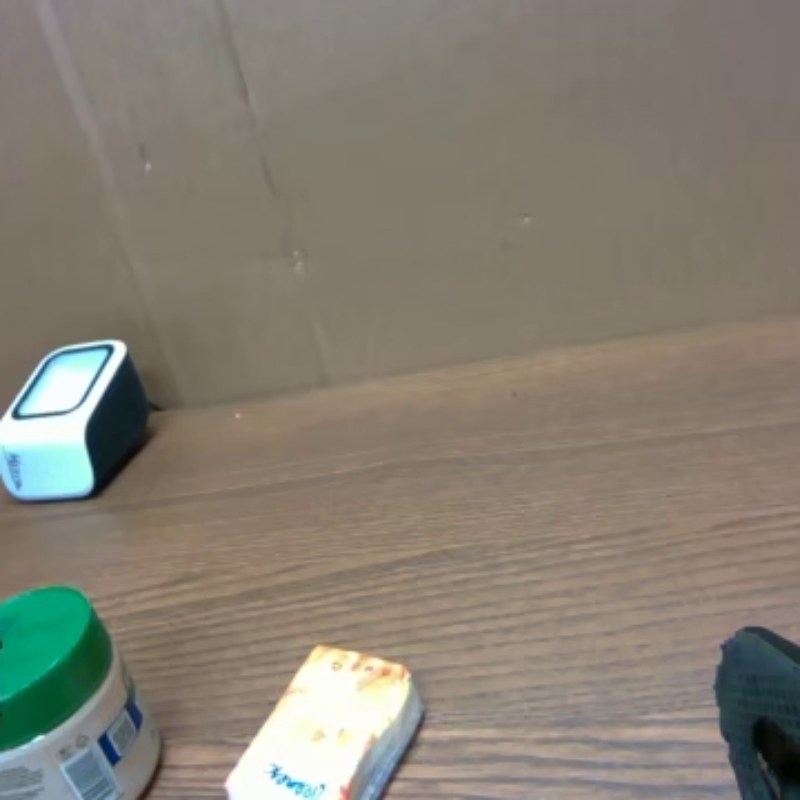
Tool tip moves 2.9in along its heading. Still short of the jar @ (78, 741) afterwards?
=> Yes
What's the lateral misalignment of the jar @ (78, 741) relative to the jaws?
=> Probably 4.5in left.
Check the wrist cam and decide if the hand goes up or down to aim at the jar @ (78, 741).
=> It's down.
